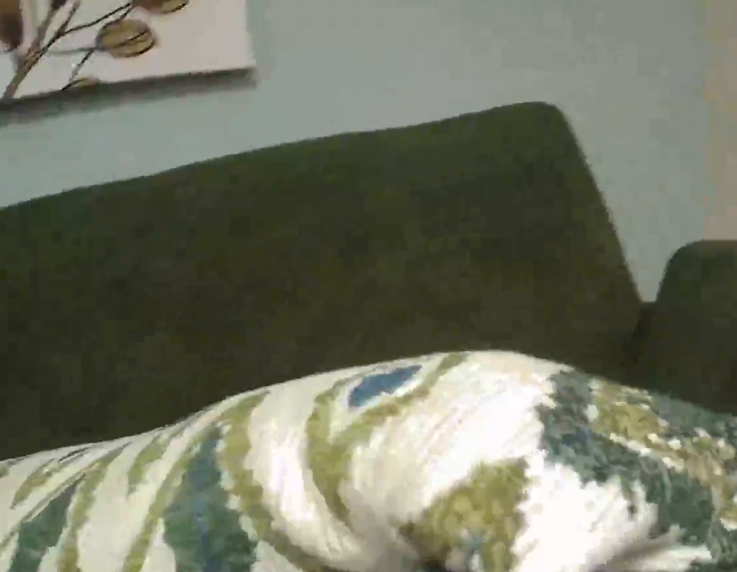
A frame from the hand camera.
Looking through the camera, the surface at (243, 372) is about 0.512 meters away.
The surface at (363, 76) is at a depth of 1.026 meters.
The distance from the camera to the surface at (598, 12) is 1.305 meters.
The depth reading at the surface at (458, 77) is 1.125 meters.
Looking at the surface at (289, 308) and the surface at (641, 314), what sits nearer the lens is the surface at (289, 308).
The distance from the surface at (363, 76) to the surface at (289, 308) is 0.593 meters.
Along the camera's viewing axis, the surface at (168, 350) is 0.495 meters out.
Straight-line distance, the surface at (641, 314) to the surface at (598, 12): 0.853 meters.
